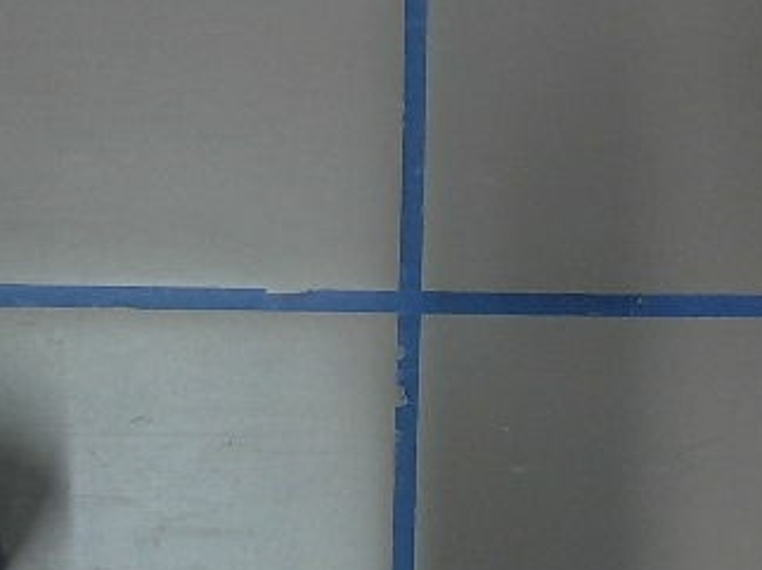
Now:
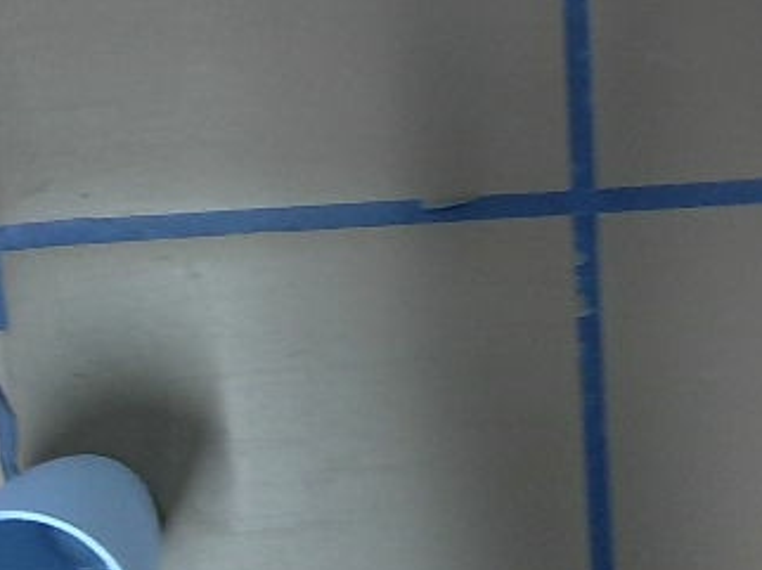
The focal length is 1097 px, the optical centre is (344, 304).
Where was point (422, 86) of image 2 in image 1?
[269, 191]
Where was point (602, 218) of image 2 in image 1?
[425, 318]
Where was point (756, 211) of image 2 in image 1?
[559, 326]
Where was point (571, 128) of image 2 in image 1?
[398, 239]
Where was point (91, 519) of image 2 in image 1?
out of view
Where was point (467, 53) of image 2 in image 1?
[310, 166]
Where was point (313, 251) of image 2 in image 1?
[162, 329]
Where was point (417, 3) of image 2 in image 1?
[269, 120]
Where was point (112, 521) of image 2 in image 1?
out of view
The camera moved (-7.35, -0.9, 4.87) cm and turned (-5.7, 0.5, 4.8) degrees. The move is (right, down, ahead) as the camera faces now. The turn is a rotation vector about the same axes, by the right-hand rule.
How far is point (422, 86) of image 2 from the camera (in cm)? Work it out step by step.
Match in image 1: (269, 191)
Lens distortion: small
With the camera's turn undone = (269, 191) rotated by (5.7, -0.5, -4.8) degrees = (244, 86)
Shift in x = 244 - 422 = -178 px
Pixels from centre = 244 - 344 = -100 px
Depth = (focal length · move right - pixels from centre · move ahead) / shift = (1097 · (-7.35) - (-100) · 4.87) / (-178) = (-8062.95 - (-487)) / (-178) = -7575.95 / (-178) = 42.6 cm
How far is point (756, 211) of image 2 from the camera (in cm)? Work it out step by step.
Match in image 1: (559, 326)
Lens distortion: small
With the camera's turn undone = (559, 326) rotated by (5.7, -0.5, -4.8) degrees = (546, 199)
Shift in x = 546 - 756 = -210 px
Pixels from centre = 546 - 344 = 202 px
Depth = (focal length · move right - pixels from centre · move ahead) / shift = (1097 · (-7.35) - 202 · 4.87) / (-210) = (-8062.95 - 983.74) / (-210) = -9046.69 / (-210) = 43.1 cm
